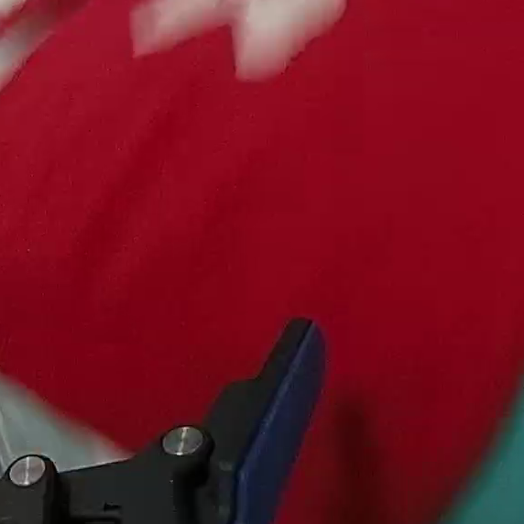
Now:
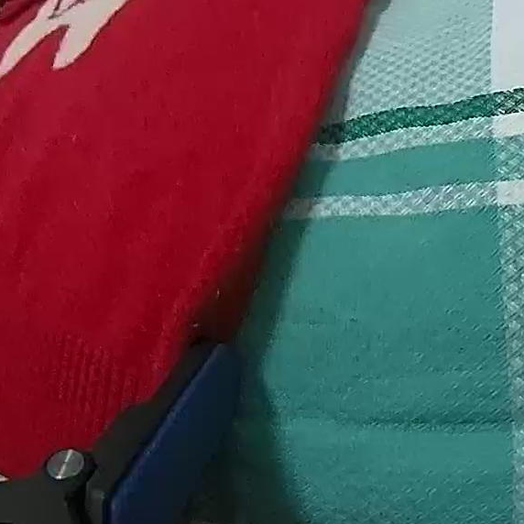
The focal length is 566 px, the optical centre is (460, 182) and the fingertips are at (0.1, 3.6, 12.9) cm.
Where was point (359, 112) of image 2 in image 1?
out of view
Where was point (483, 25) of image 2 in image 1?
out of view
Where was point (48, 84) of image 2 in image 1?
[226, 85]
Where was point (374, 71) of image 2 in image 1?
out of view
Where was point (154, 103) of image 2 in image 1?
[371, 167]
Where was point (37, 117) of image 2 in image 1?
[213, 120]
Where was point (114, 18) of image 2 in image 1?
[309, 40]
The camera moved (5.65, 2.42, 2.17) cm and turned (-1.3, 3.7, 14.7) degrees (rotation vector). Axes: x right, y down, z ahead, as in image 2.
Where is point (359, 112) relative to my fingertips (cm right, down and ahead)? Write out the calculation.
Match in image 1: out of view, so can't triangulate
Depth ≈ 14.3 cm
Right of the camera = (x − centre x) × depth / focal length = (359 − 460) × 14.3 / 566 = -2.6 cm
Down from the camera = (y − centre y) × depth / focal length = (112 − 182) × 14.3 / 566 = -1.8 cm
From the fingertips = (right, down, depth) − fingertips = (-2.6, -1.8, 14.3) − (0.1, 3.6, 12.9) = (-2.7, -5.4, 1.4) cm
If I closed now, would that point be between the fingertips? no
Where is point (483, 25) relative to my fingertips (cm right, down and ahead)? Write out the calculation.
Match in image 1: out of view, so can't triangulate
Depth ≈ 15.3 cm
Right of the camera ≈ 0.6 cm
Down from the camera ≈ -4.4 cm
From the fingertips = (right, down, depth) − fingertips = (0.6, -4.4, 15.3) − (0.1, 3.6, 12.9) = (0.5, -8.0, 2.4) cm
If I closed now, would that point be between the fingertips? no
